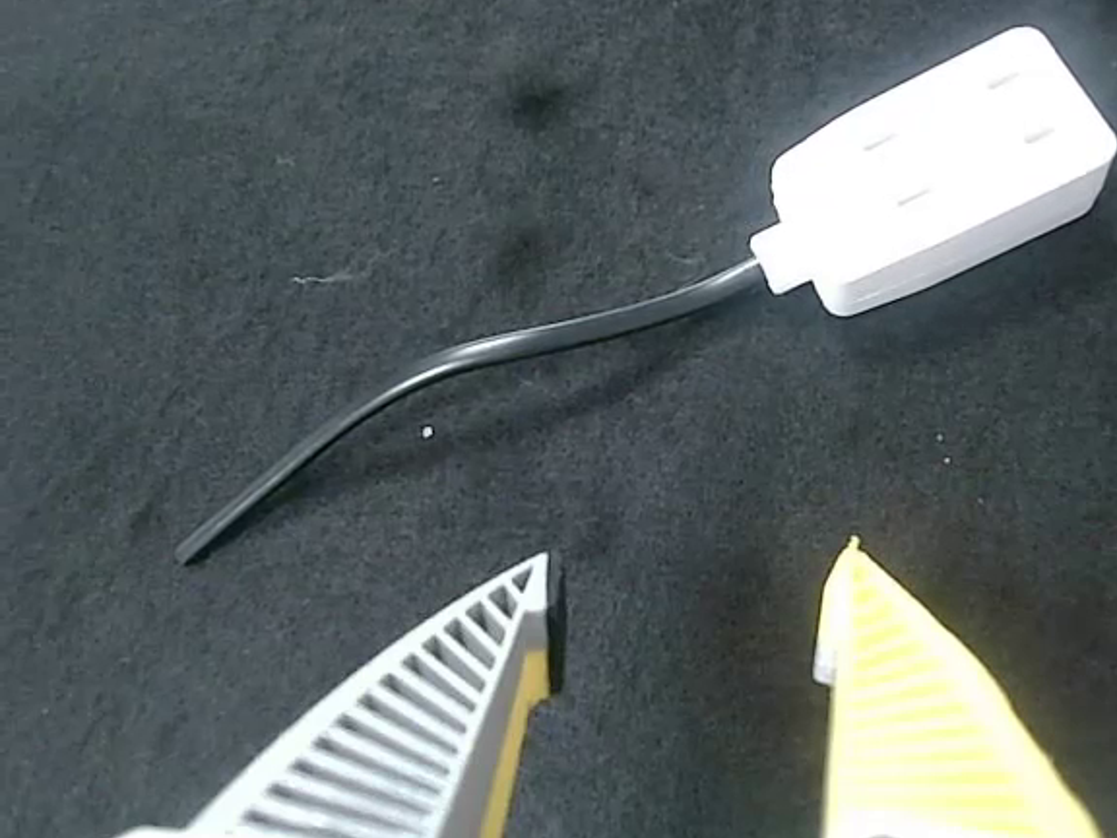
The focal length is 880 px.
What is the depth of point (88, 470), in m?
0.20
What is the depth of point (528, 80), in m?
0.20
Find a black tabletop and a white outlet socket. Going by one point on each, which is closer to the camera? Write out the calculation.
Black tabletop: at (233, 181), depth ~ 20.9 cm
White outlet socket: at (941, 165), depth ~ 14.6 cm
Comparison: 14.6 < 20.9
Closer: white outlet socket
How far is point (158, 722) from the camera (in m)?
0.17
